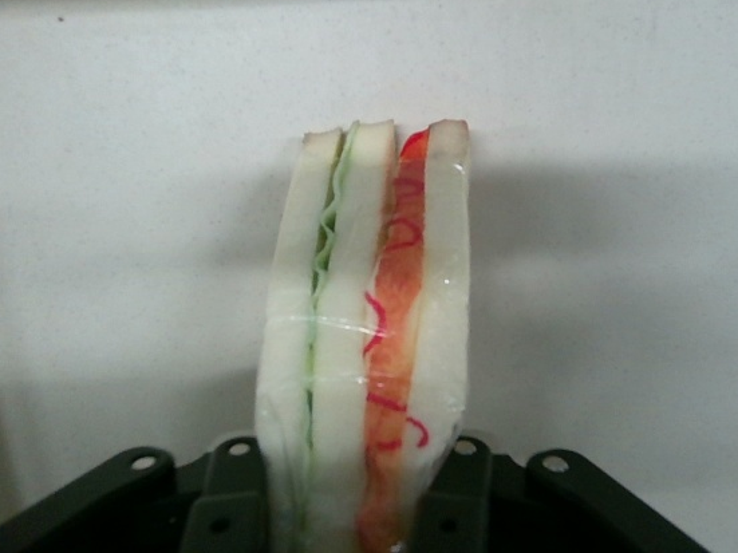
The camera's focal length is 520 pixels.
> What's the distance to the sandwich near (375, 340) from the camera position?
11.4 centimetres.
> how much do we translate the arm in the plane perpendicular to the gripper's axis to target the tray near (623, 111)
Right: 8.1 centimetres and up: 9.1 centimetres.
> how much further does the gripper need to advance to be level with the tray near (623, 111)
1.8 centimetres.
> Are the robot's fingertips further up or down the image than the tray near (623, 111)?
Down.
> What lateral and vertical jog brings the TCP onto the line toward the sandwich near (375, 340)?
Right: 0.4 centimetres and up: 3.8 centimetres.
